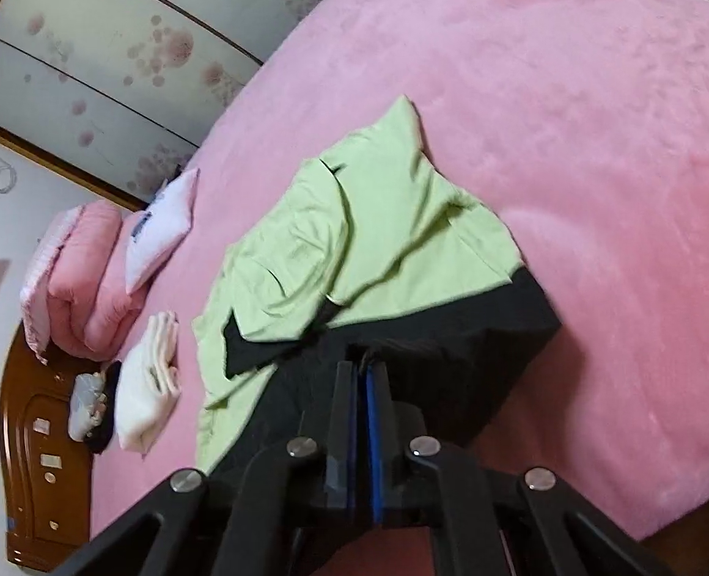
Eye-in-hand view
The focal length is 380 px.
(1) In this picture, how far from the camera is the point at <57, 366>?
A) 28.9 inches
B) 50.0 inches
Solution: B
(2) How far does the point at <148, 455> sit from the pink bed @ <632, 158>?
A) 121.6 inches
B) 39.7 inches
C) 69.5 inches
Solution: B
(3) What depth does the camera see the pink bed @ <632, 158> at?
A) 4.5 inches
B) 8.8 inches
Solution: B
(4) How much farther into the scene does the point at <48, 368> lie than the point at <345, 132>?
A) 57.4 inches
B) 12.2 inches
C) 26.4 inches
Solution: C
